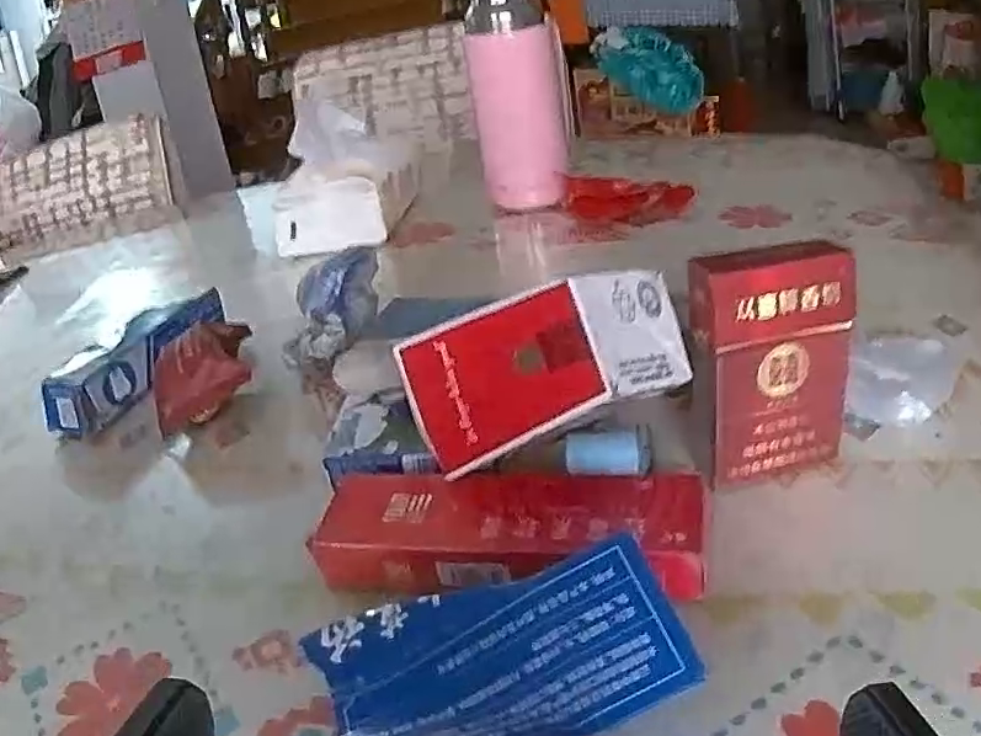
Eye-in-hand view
<question>Relative position in the image: is the red box located at column 777, row 308 right or left of the white-and-red box located at column 517, row 369? Return JSON.</question>
<answer>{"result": "right"}</answer>
<question>Do you think the white-and-red box located at column 517, row 369 is too wide for the gripper fingers if they open to 2 cm? Return JSON.</question>
<answer>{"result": true}</answer>
